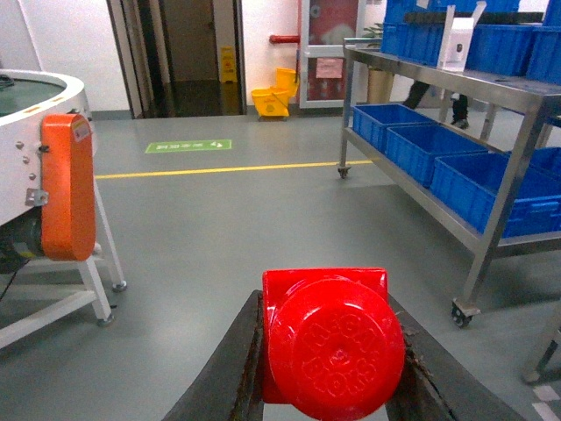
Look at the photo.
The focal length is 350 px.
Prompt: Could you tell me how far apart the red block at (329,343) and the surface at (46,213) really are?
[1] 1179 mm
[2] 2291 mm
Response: 1

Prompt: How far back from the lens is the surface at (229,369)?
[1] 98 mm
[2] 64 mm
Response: 2

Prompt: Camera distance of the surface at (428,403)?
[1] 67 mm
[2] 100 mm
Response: 1

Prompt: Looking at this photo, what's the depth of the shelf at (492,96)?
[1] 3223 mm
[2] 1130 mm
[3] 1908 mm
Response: 2

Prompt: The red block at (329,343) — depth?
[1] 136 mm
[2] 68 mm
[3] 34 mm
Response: 2

